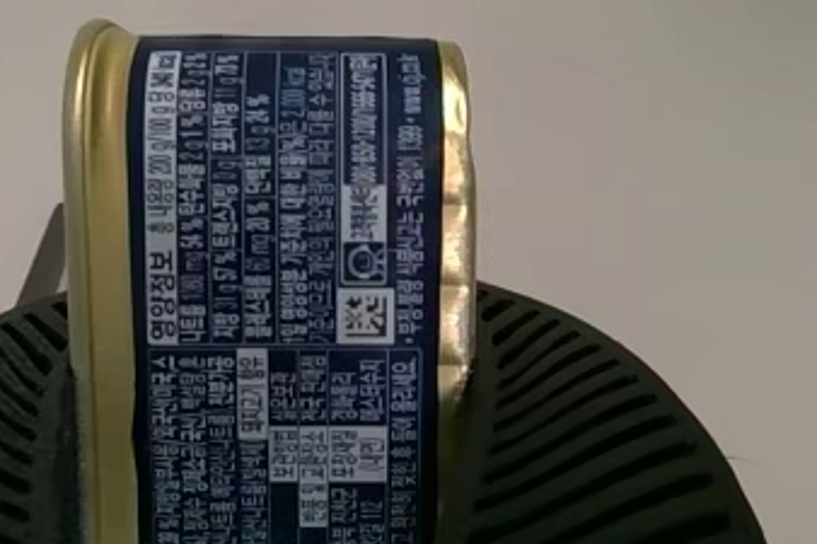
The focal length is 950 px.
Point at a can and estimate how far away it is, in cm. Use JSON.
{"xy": [271, 189], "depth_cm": 10.7}
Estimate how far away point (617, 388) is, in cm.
10.7
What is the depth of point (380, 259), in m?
0.11
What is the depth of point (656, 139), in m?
0.28
